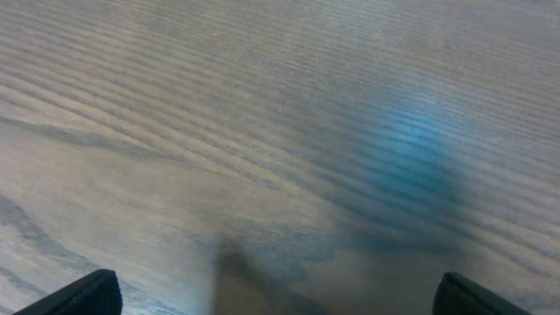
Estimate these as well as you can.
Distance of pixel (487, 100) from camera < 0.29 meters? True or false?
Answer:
True
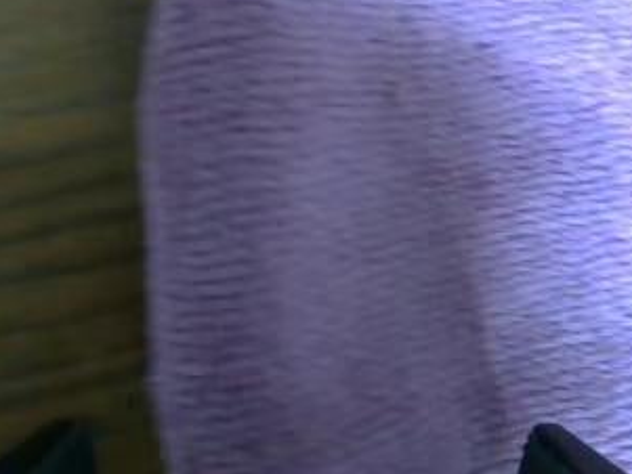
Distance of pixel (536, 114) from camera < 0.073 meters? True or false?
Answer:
False
